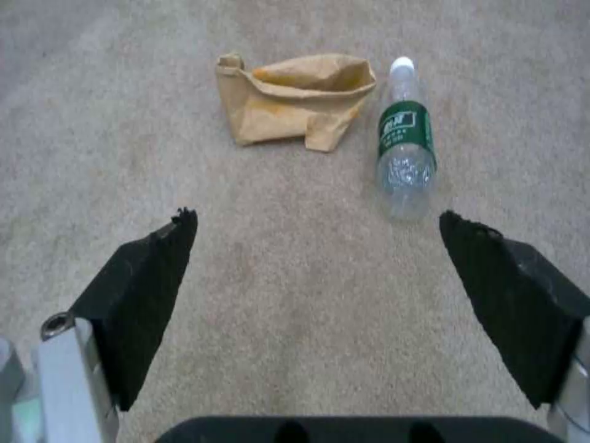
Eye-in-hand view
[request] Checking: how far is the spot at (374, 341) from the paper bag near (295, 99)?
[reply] 22.4 cm.
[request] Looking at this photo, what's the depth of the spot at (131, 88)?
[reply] 42.7 cm.
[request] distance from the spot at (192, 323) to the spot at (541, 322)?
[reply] 26.5 cm.
